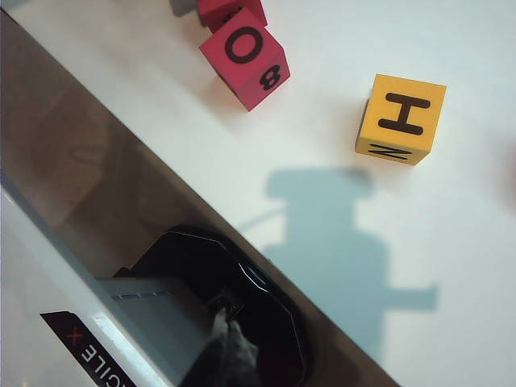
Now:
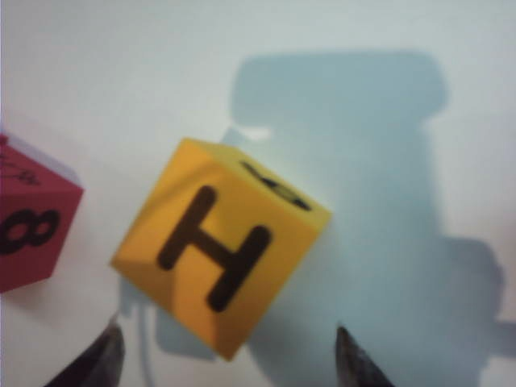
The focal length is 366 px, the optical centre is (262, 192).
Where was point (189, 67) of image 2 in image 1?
[389, 19]
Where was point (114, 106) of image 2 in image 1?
[343, 22]
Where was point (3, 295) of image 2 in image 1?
[233, 92]
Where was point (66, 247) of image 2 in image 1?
[284, 80]
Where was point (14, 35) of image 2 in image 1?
out of view
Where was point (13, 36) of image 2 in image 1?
out of view
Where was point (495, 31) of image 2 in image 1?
out of view
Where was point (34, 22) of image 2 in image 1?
out of view
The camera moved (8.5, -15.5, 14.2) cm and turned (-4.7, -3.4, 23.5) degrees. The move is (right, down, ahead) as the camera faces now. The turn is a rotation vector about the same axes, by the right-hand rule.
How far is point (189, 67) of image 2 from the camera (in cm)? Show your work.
Match in image 1: (389, 19)
Lens distortion: small
Corrected for the turn = (389, 19) rotated by (4.7, 3.4, -23.5) degrees = (328, -66)
Shift in x = 328 - 189 = 139 px
Pixels from centre = 328 - 262 = 66 px
Depth = (focal length * move right - pixels from centre * move ahead) / shift = (366 * 8.5 - 66 * 14.2) / 139 = (3111 - 937.2) / 139 = 2173.8 / 139 = 15.6 cm
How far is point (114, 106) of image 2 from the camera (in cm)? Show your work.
Match in image 1: (343, 22)
Lens distortion: small
Corrected for the turn = (343, 22) rotated by (4.7, 3.4, -23.5) degrees = (284, -41)
Shift in x = 284 - 114 = 170 px
Pixels from centre = 284 - 262 = 22 px
Depth = (focal length * move right - pixels from centre * move ahead) / shift = (366 * 8.5 - 22 * 14.2) / 170 = (3111 - 312.4) / 170 = 2798.6 / 170 = 16.5 cm
